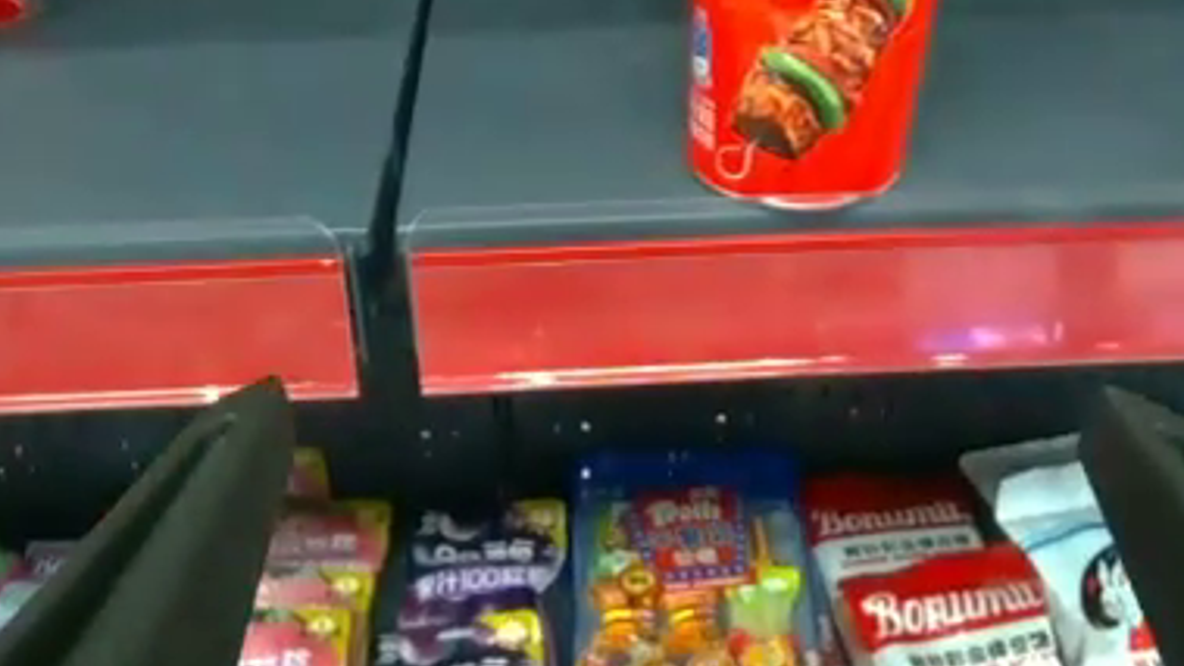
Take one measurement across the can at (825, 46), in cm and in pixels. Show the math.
Physical size ≈ 6.0 cm
Edge pixels: (691, 46), (926, 46)
Apparent size = 926 - 691 = 235 px
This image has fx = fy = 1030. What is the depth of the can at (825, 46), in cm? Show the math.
Depth = focal length * physical size / apparent size = 1030 * 6.0 / 235 = 26.3 cm
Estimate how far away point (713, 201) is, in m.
0.287
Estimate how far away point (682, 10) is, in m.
0.390
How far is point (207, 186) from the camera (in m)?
0.302
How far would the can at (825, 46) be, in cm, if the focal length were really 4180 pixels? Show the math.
Depth = focal length * physical size / apparent size = 4180 * 6.0 / 235 = 106.7 cm
